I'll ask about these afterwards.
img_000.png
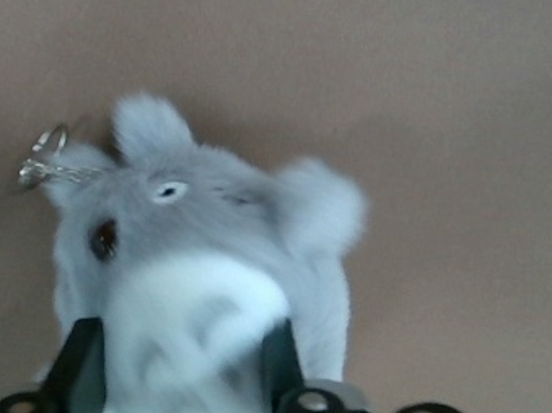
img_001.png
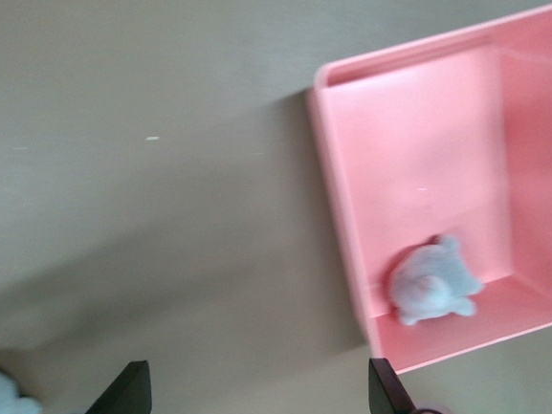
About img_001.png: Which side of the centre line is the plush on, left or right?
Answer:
Right
